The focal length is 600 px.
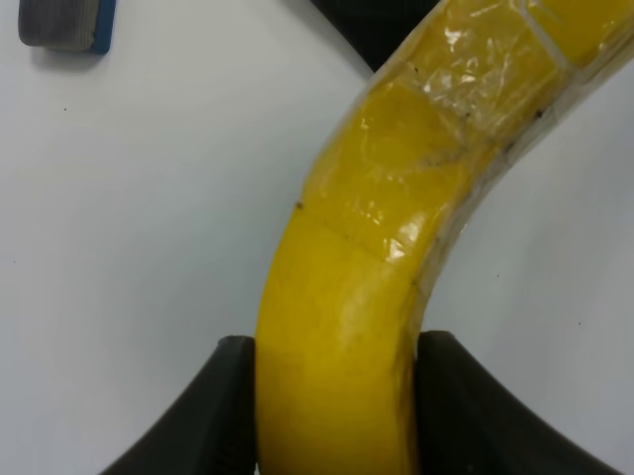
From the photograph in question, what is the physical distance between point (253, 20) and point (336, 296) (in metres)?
0.288

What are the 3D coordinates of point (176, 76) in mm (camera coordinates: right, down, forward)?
(-86, -97, 364)

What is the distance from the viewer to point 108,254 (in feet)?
1.257

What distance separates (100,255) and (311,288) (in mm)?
321

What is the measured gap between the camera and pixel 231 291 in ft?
1.157

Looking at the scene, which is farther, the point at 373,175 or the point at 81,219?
the point at 81,219

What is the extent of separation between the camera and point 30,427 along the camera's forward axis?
1.339 feet

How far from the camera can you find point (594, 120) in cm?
28.3

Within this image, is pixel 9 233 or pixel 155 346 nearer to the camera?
pixel 155 346

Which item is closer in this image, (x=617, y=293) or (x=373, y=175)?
(x=373, y=175)

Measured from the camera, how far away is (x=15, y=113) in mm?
409

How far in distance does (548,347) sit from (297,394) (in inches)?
9.03

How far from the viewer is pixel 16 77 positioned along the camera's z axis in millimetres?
408

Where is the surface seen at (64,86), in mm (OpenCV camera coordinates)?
(-164, -98, 393)

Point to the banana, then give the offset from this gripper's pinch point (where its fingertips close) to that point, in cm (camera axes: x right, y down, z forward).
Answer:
(347,328), offset (0.0, -1.4, -2.8)

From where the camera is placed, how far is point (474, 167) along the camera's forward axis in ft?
0.314

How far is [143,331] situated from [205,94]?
14.9 cm

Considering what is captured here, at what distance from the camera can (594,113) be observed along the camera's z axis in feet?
0.928
